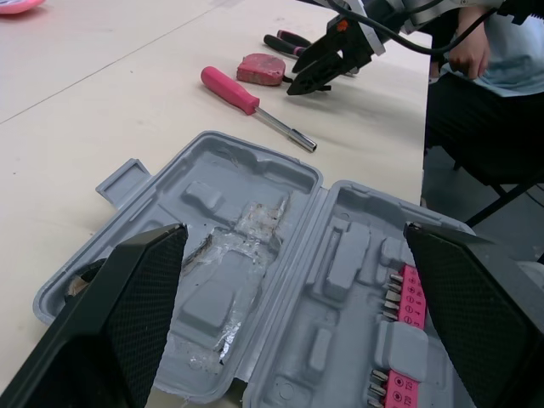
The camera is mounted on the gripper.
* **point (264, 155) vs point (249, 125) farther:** point (249, 125)
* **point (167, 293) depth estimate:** 3.4 inches
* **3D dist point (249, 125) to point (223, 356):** 9.9 inches
